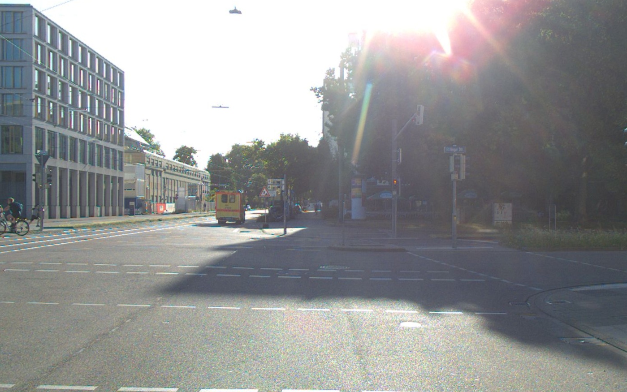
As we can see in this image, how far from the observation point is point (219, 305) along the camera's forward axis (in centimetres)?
1151

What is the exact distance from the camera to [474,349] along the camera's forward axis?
827 cm

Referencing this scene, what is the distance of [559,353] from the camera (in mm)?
8167

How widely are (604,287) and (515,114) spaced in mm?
28573

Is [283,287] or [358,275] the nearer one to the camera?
[283,287]

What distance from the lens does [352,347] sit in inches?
318

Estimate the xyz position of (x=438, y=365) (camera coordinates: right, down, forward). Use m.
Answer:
(1.27, 1.65, 7.32)

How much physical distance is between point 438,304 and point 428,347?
3.70m

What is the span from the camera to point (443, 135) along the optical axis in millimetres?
43450

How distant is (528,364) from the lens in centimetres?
751

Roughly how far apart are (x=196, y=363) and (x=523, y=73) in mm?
39702

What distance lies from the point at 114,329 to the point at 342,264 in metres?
10.8

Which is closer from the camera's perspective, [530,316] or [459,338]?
[459,338]

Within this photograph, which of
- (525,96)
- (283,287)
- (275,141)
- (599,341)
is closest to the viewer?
(599,341)

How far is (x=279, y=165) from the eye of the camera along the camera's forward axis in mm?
77875

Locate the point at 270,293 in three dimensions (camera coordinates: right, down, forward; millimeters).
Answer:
(-791, 1703, 13312)

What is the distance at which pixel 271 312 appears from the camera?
434 inches

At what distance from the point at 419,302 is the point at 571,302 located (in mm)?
2574

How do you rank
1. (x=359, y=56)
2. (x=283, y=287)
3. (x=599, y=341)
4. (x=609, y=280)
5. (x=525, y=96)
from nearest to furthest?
(x=599, y=341) < (x=283, y=287) < (x=609, y=280) < (x=525, y=96) < (x=359, y=56)

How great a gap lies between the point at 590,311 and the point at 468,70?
3377 centimetres

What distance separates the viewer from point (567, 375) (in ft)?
22.5

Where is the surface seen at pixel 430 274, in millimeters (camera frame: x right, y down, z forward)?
(2777, 1783, 17155)

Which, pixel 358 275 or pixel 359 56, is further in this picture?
pixel 359 56
